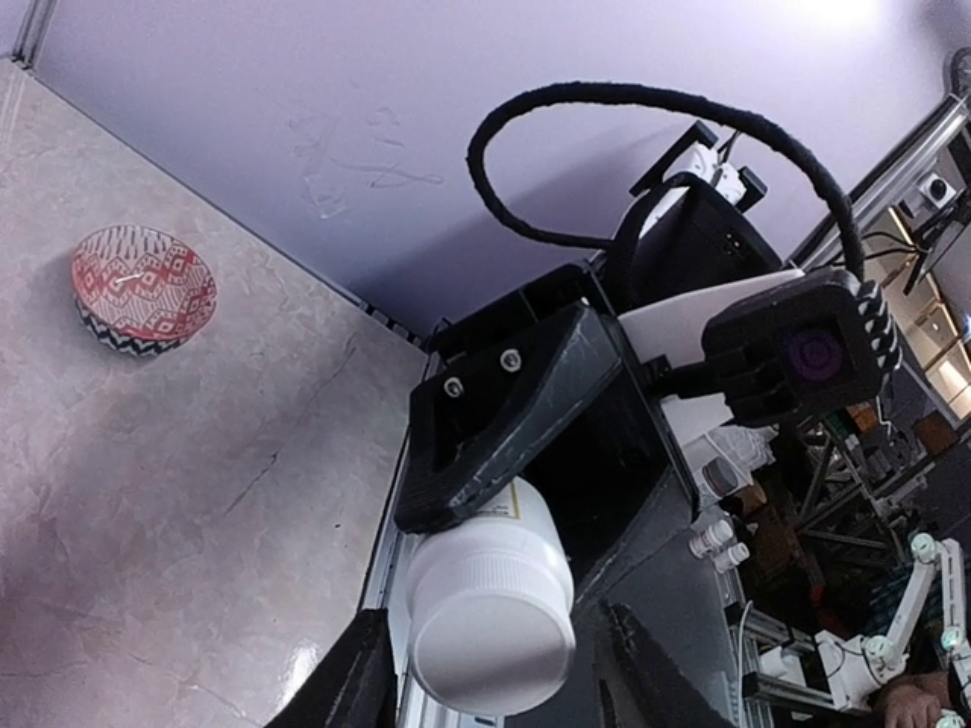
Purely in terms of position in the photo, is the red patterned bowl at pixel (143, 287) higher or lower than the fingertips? The red patterned bowl at pixel (143, 287) is higher in the photo.
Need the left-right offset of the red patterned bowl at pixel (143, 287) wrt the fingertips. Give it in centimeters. Probably 27.7 cm left.
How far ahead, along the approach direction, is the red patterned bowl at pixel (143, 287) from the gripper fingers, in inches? That'd be 11.7 in.
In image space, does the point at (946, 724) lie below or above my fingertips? In the 2D image, the point at (946, 724) is below the fingertips.
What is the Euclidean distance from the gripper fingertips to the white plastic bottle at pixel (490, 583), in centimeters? Something like 2.2 cm.
